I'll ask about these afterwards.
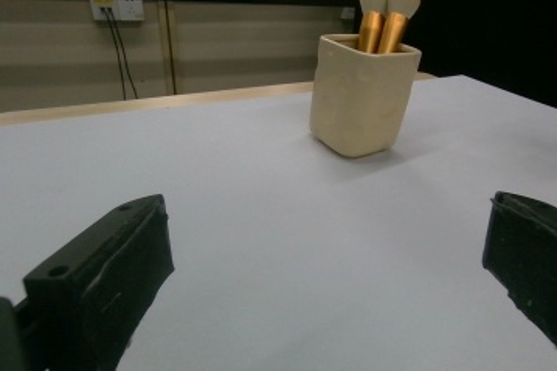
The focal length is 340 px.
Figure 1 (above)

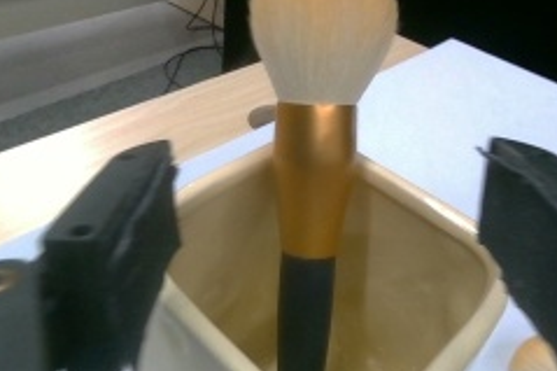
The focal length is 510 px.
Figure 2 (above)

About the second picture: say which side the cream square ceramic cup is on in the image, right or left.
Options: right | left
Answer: right
